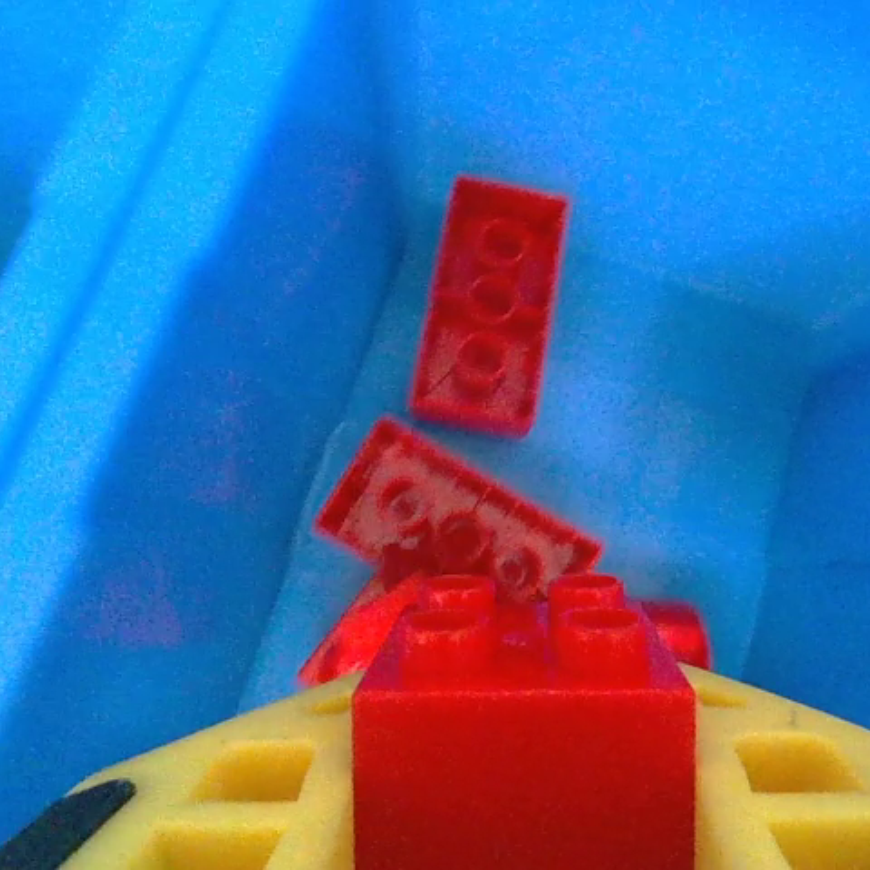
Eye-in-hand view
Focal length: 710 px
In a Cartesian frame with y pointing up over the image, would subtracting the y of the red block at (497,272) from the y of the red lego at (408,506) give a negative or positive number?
negative
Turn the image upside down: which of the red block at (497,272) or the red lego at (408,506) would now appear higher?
the red lego
